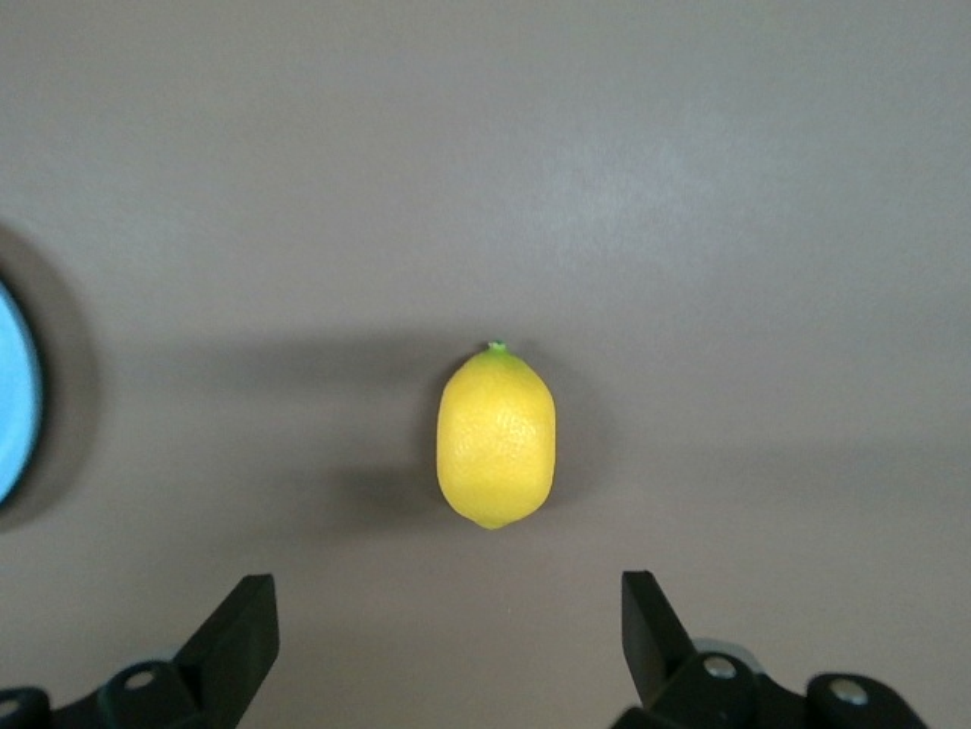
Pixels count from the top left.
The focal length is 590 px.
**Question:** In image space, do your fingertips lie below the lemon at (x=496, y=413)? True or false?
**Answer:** true

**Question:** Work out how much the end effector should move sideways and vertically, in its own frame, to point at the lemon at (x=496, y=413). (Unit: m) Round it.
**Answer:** 0.02 meters right / 0.03 meters up

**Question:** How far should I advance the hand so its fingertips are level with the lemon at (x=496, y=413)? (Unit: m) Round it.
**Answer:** approx. 0.11 meters

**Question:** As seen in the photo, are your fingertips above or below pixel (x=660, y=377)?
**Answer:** below

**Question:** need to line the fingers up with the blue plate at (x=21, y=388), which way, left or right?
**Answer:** left

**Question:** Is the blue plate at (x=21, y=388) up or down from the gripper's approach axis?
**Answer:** up

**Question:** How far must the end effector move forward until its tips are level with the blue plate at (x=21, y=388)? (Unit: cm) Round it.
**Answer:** approx. 16 centimeters

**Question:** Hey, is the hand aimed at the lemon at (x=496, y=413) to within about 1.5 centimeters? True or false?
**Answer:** false

